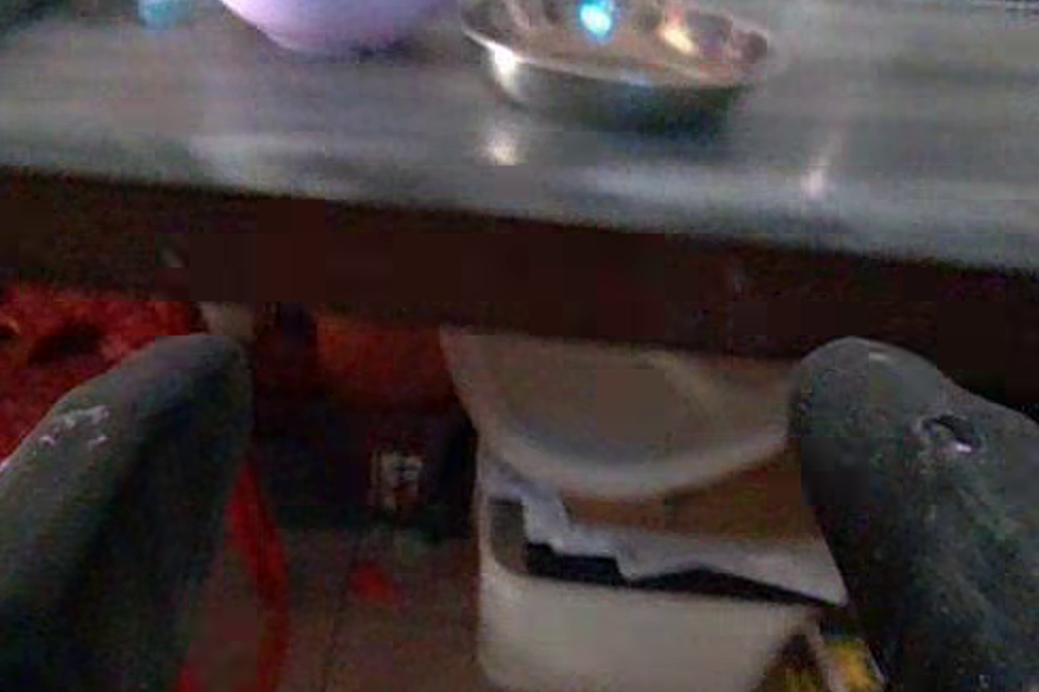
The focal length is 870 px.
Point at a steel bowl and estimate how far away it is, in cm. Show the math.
Pixel: (600, 54)
Edge pixels: (467, 30), (760, 81)
Size in pixels = sqrt((760 - 467)**2 + (81 - 30)**2) = 297 px
Real size ~ 12.7 cm
Distance = focal length * real size / size in pixels = 870 * 12.7 / 297 = 37.2 cm
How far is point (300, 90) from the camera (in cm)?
35.5
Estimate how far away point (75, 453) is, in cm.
6.9
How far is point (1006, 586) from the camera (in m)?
0.06
